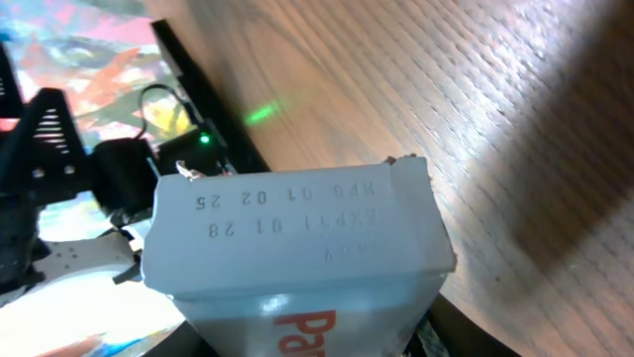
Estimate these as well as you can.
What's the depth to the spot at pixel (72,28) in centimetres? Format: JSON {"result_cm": 76.3}
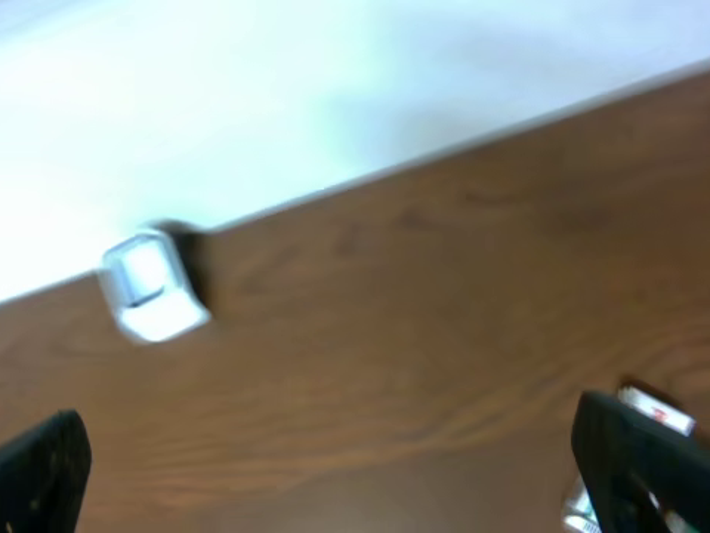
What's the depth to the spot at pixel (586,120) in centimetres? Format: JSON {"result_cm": 60.2}
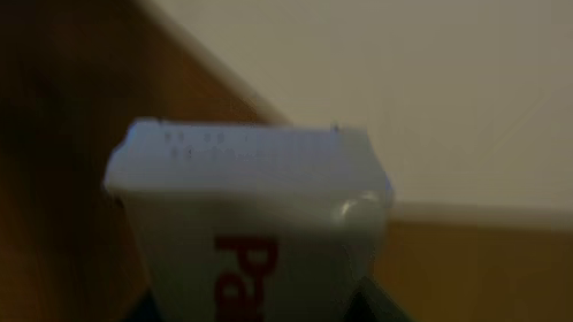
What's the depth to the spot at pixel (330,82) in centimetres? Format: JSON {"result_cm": 38.1}
